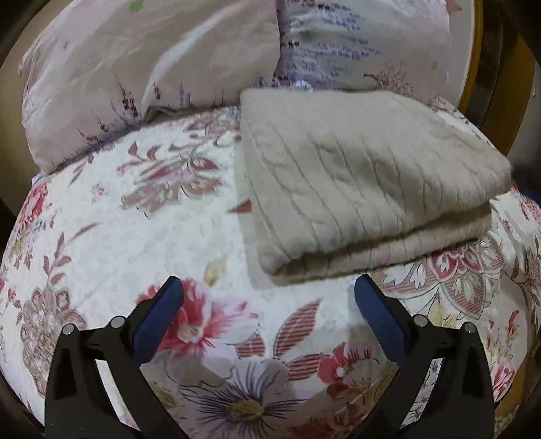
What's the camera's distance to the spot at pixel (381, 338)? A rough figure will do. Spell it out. Eight centimetres
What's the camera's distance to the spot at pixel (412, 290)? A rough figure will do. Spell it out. Twelve centimetres
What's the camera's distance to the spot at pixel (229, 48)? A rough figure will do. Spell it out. Twenty-one centimetres
